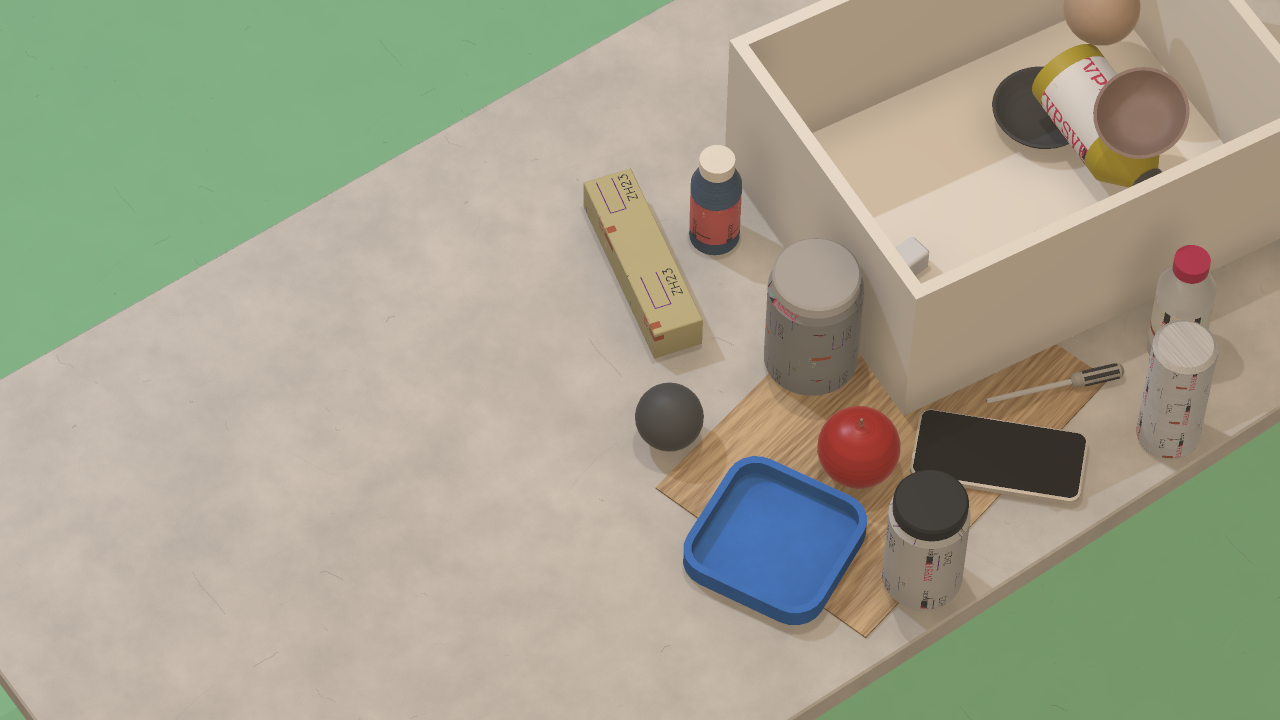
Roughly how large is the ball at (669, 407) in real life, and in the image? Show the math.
Real span ≈ 5.6 cm
Edges: (669, 383), (669, 451)
Span in the image = 451 - 383 = 68 px
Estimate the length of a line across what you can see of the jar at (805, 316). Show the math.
Real span ≈ 7.8 cm
Edges: (766, 314), (860, 319)
Span in the image = √((860 - 766)² + (319 - 314)²) = 94 px
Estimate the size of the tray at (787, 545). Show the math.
Real span ≈ 12.7 cm
Edges: (705, 507), (844, 572)
Span in the image = √((844 - 705)² + (572 - 507)²) = 153 px
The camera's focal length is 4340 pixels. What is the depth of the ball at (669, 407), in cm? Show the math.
Distance = focal length · real span / span in the image = 4340 · 5.6 / 68 = 357.4 cm
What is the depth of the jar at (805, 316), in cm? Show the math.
Distance = focal length · real span / span in the image = 4340 · 7.8 / 94 = 360.1 cm
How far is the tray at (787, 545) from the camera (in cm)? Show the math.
Distance = focal length · real span / span in the image = 4340 · 12.7 / 153 = 360.2 cm
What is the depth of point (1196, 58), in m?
3.743
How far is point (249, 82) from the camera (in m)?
4.654
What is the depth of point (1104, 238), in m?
3.550
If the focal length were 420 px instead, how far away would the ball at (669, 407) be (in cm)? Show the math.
Distance = focal length · real span / span in the image = 420 · 5.6 / 68 = 34.6 cm
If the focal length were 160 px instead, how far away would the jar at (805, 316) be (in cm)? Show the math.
Distance = focal length · real span / span in the image = 160 · 7.8 / 94 = 13.3 cm
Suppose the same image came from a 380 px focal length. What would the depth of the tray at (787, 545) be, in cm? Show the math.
Distance = focal length · real span / span in the image = 380 · 12.7 / 153 = 31.5 cm
